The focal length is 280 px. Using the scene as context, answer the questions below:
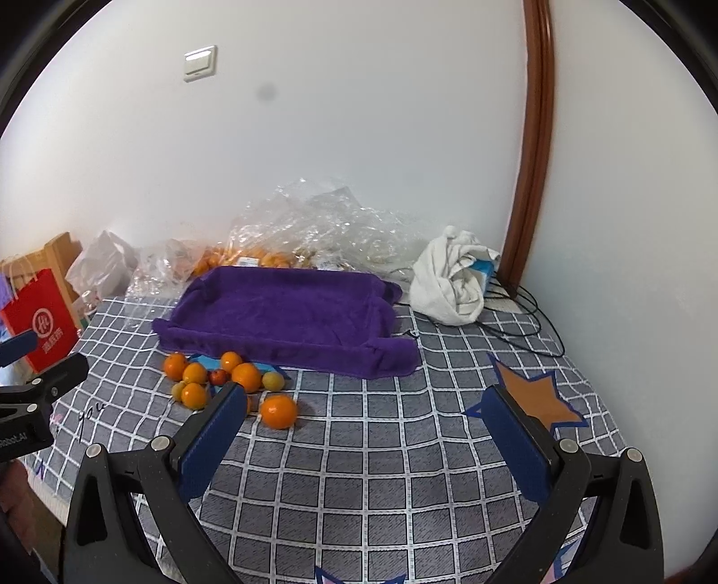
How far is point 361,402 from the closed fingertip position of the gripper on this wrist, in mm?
208

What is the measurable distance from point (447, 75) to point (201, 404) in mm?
761

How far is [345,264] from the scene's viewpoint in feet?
1.788

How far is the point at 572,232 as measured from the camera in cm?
44.0

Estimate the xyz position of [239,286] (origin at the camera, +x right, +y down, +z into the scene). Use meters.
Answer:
(-0.245, -0.038, 0.507)

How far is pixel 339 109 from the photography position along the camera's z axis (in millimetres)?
487

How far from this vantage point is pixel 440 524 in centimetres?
19.4

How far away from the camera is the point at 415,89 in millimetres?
463

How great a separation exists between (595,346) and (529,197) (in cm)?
38.2

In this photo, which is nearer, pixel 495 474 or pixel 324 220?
pixel 495 474

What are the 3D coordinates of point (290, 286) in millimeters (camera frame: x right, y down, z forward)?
(-141, -36, 518)

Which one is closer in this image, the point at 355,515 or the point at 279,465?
the point at 355,515

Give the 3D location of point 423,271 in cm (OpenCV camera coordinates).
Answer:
(10.7, -6.1, 48.5)

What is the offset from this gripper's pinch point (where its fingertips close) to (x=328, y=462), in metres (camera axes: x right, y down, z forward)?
(-0.038, 0.126, 0.125)

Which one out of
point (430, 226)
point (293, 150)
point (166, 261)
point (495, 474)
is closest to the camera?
point (495, 474)

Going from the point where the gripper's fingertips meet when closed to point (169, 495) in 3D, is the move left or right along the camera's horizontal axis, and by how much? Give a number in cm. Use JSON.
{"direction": "left", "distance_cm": 4.8}

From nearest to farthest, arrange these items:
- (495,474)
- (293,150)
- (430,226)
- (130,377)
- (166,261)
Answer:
(495,474), (130,377), (166,261), (293,150), (430,226)

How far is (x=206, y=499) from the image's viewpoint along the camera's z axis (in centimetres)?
19.5

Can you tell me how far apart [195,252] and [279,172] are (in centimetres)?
26.2

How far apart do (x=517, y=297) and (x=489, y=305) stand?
119mm

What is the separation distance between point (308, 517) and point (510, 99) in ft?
2.757

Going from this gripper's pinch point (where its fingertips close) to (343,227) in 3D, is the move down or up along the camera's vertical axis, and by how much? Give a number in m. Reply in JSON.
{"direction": "up", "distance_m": 0.202}

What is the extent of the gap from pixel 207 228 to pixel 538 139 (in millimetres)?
851

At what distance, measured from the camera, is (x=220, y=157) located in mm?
521

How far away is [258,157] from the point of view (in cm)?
53.3

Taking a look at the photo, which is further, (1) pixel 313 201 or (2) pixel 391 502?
(1) pixel 313 201

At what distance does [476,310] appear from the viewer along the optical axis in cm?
45.2
